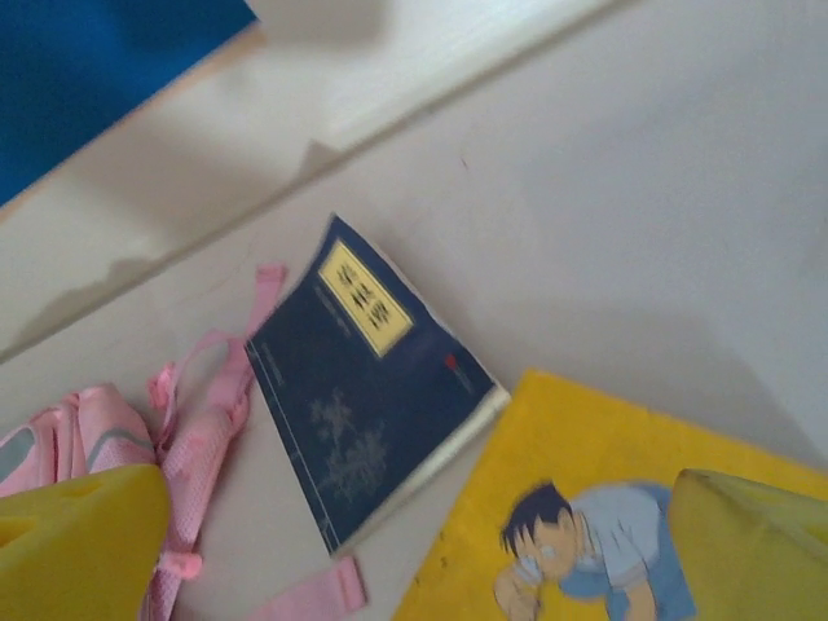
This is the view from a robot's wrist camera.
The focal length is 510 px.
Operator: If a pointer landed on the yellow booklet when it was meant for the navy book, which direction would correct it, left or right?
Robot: left
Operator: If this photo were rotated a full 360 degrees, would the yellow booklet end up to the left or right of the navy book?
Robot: right
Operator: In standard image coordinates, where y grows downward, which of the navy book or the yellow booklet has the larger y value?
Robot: the yellow booklet
